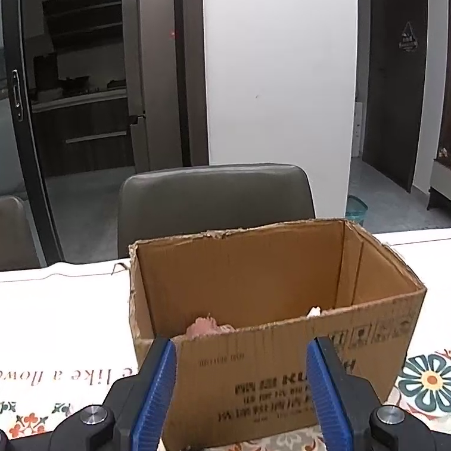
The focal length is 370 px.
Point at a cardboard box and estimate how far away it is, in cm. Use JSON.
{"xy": [240, 384], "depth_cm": 26.4}
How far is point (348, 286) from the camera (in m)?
0.403
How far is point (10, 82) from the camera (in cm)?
112.7
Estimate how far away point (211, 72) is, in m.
1.198
